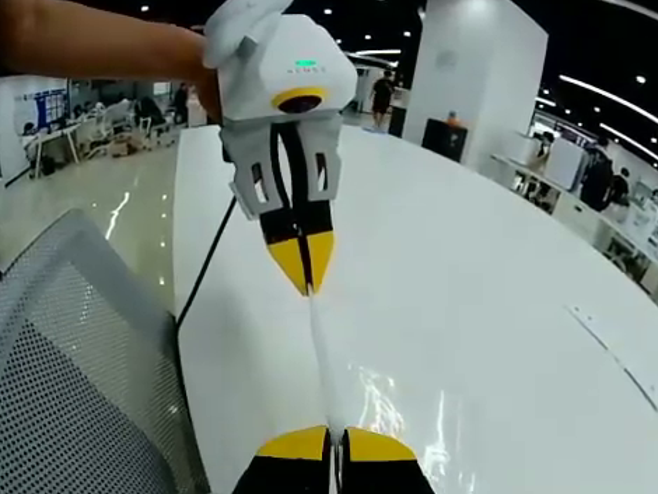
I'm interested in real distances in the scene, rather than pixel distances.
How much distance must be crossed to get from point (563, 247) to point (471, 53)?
2327 mm

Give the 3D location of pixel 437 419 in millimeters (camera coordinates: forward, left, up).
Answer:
(217, -97, -150)

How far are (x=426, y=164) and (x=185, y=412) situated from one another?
1.129 metres

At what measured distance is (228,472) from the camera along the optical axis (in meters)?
0.158

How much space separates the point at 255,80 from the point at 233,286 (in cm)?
25.4

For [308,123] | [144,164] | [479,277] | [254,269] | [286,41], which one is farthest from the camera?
[144,164]

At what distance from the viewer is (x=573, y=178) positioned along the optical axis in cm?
163.9

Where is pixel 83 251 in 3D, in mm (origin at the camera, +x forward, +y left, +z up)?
(202, 225, 5)

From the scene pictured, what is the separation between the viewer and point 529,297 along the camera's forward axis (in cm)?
40.6

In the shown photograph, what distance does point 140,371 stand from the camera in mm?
204

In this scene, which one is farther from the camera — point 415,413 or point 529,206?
point 529,206

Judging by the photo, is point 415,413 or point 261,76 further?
point 415,413

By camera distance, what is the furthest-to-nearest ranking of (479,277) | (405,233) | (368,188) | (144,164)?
(144,164) → (368,188) → (405,233) → (479,277)

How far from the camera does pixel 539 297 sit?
0.409 m

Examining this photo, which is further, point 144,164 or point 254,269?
point 144,164

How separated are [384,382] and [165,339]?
224mm

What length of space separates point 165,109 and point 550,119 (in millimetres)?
6768

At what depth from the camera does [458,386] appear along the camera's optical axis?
250mm

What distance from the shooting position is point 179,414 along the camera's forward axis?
0.198 m

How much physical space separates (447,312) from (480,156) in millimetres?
2508

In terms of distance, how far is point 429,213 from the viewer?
24.95 inches

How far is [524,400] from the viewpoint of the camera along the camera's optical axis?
0.768 ft

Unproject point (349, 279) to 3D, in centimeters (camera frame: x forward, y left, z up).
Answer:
(38.2, -2.6, -4.2)
